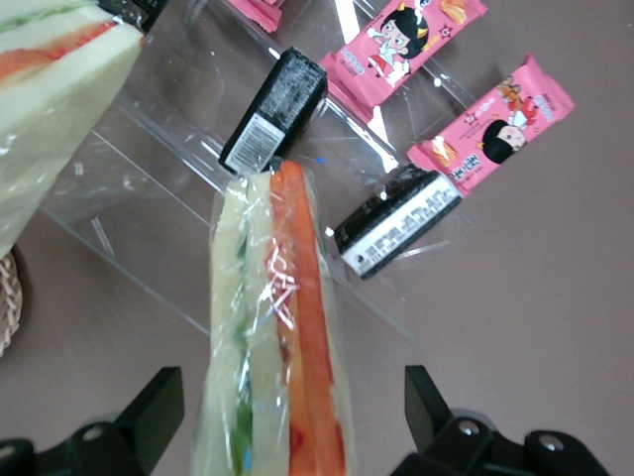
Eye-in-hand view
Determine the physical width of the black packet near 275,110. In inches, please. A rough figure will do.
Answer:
I'd estimate 1 in.
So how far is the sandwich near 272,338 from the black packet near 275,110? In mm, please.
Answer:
Close to 121 mm.
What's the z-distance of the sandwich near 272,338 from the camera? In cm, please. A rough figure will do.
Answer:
Roughly 15 cm from the viewpoint.
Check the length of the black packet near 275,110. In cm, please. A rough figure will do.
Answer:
Estimated 7 cm.
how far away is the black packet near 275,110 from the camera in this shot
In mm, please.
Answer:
203 mm.
